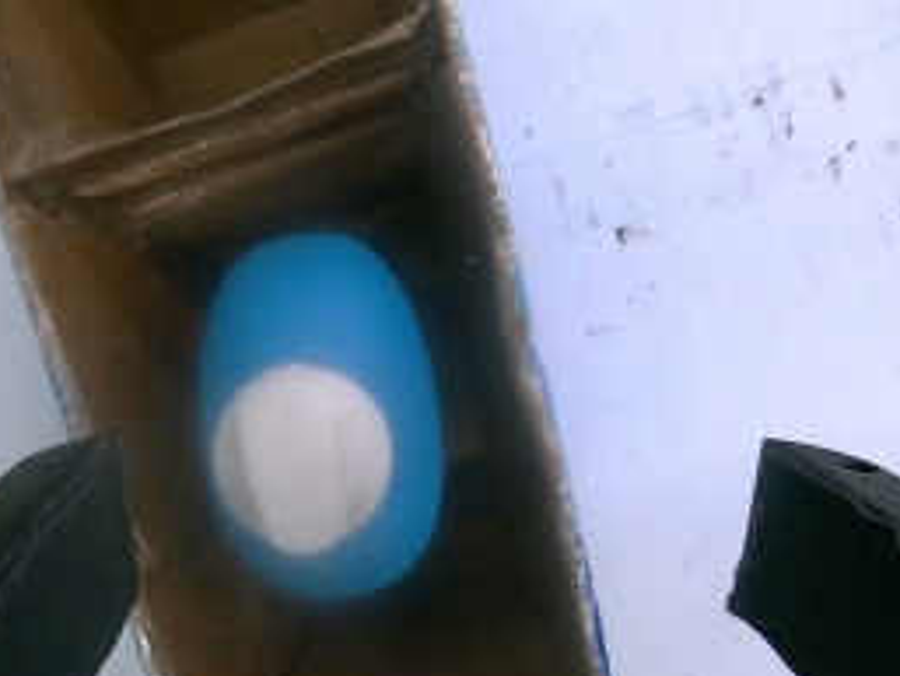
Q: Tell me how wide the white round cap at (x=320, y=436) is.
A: 3.2 centimetres.
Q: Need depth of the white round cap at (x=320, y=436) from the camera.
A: 12.9 centimetres.
